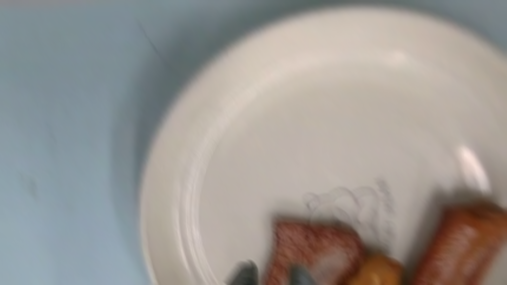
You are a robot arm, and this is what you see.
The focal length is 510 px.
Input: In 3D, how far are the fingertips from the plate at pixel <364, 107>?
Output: 12.9cm
